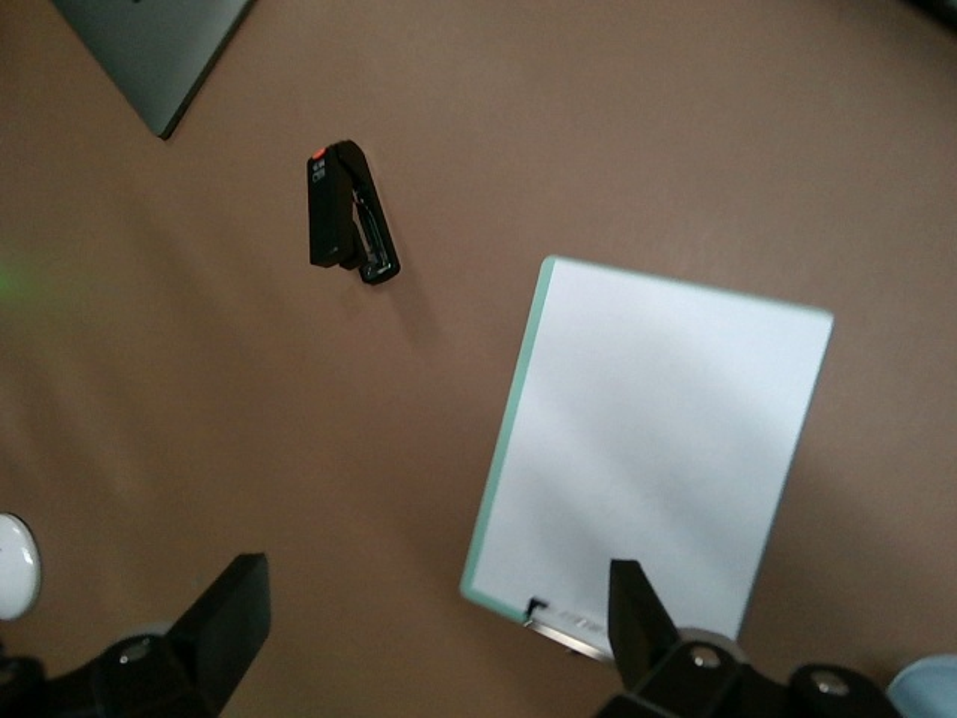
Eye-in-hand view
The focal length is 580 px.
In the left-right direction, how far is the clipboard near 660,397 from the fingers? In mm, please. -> Right: 153 mm.
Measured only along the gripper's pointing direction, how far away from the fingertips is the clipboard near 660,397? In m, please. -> Roughly 0.289 m.
